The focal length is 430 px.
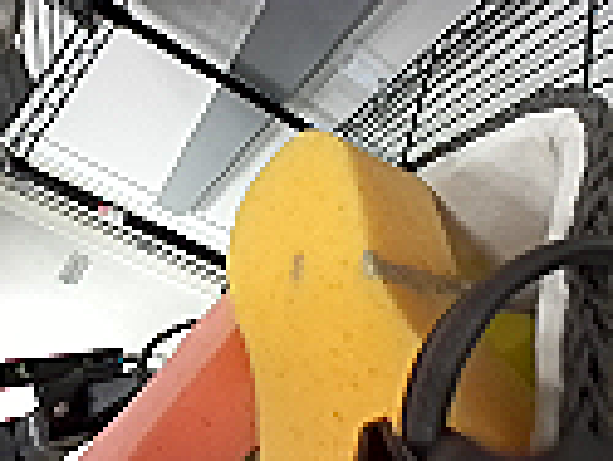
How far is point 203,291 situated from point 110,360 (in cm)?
270.2

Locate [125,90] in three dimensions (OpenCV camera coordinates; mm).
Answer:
(-430, -333, 1042)

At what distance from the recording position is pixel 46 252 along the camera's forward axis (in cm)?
262.2

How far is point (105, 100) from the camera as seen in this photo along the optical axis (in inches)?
43.50

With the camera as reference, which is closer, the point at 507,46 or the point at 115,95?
the point at 507,46

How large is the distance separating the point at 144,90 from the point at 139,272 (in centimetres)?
209.1

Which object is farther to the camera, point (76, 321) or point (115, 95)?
point (76, 321)

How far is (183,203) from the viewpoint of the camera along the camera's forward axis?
4.798 feet

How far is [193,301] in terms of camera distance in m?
3.059

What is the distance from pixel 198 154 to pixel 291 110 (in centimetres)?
35.9

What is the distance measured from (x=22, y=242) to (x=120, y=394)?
2611 mm

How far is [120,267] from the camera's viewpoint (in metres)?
2.820

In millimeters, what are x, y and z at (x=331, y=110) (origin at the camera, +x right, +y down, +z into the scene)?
(51, -247, 882)

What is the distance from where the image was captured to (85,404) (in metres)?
0.418

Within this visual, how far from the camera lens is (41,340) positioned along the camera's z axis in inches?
99.76

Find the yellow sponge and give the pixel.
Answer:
(331, 296)

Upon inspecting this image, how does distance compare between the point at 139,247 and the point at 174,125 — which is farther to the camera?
the point at 139,247

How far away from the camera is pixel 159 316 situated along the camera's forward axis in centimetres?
291.0
